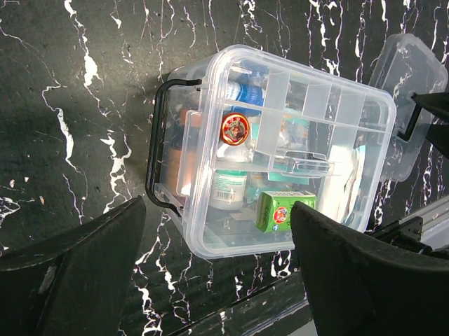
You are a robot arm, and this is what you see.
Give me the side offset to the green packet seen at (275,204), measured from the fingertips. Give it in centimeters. Right by 4.9cm
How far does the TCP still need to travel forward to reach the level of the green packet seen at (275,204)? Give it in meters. 0.047m
